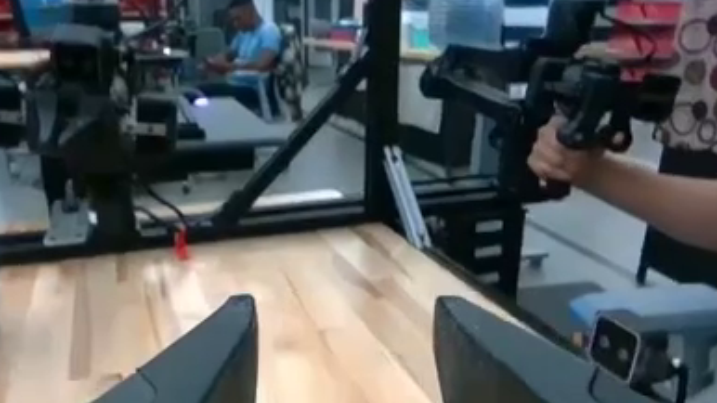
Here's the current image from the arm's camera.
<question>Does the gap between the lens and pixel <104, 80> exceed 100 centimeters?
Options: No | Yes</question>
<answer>No</answer>
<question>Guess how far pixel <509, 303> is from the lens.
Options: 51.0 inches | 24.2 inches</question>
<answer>24.2 inches</answer>
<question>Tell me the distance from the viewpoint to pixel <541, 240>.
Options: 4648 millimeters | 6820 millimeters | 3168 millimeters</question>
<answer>3168 millimeters</answer>
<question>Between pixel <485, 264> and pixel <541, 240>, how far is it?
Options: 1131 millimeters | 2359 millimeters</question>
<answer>2359 millimeters</answer>
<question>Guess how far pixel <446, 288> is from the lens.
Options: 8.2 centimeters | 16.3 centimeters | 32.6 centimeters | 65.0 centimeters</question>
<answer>65.0 centimeters</answer>
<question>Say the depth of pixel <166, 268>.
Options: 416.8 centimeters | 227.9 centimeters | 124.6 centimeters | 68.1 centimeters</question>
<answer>68.1 centimeters</answer>
